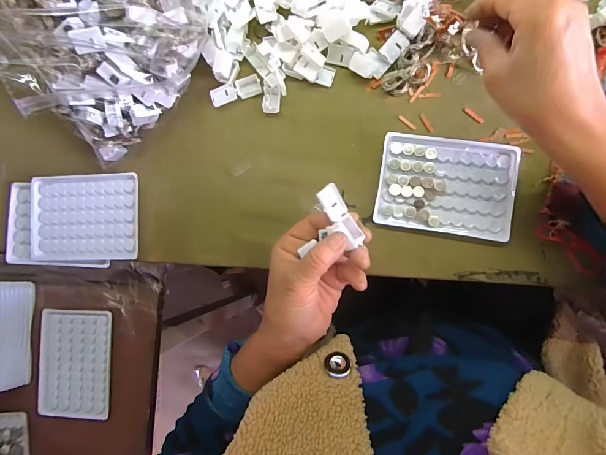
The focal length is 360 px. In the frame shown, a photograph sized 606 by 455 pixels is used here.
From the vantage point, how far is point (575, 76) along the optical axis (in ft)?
0.791

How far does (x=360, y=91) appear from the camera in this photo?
0.375 meters

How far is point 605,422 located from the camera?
0.252 m

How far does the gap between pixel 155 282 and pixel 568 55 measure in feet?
1.487

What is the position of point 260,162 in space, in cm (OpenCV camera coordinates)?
(-4.6, -7.1, 38.6)

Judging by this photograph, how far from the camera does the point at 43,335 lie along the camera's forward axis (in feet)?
1.453

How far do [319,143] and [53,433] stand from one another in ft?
1.593

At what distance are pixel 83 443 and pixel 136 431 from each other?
77 mm

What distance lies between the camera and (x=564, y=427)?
0.837 feet

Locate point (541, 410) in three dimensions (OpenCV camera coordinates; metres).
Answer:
(0.175, 0.134, 0.261)

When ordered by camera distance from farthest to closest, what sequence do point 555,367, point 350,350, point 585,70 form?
point 555,367
point 350,350
point 585,70

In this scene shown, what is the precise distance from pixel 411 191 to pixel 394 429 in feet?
0.698

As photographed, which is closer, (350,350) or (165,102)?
(350,350)

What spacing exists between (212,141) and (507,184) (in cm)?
30.9

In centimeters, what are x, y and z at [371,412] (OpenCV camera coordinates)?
(5.8, 15.6, 30.0)

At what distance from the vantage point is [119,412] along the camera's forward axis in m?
0.431

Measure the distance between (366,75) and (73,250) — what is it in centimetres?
36.9

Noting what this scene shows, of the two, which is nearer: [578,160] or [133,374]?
[578,160]

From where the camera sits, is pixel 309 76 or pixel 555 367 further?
pixel 555 367

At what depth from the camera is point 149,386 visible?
432mm

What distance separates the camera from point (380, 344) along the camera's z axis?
1.419 feet

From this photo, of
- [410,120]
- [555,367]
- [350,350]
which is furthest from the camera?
[555,367]

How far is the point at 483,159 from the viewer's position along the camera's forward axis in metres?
0.353
